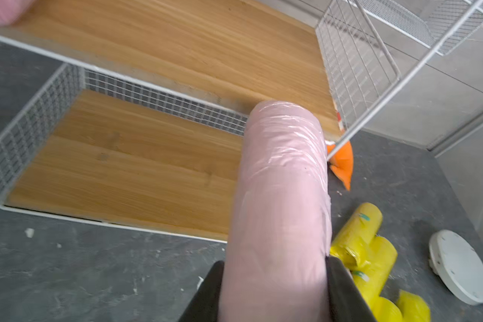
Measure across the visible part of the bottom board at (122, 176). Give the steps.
True span: about 19.0 cm
Edges: (115, 223), (135, 104)
Apparent span = sqrt((135 - 115)^2 + (223 - 104)^2) = 121 px
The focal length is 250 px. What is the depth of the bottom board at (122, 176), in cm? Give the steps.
Distance from the camera = focal length * true span / apparent span = 250 * 19.0 / 121 = 39.3 cm
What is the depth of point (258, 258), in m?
0.076
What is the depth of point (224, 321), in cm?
7.0
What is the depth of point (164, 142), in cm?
42.2
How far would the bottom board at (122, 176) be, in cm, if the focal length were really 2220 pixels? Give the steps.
Distance from the camera = focal length * true span / apparent span = 2220 * 19.0 / 121 = 348.6 cm
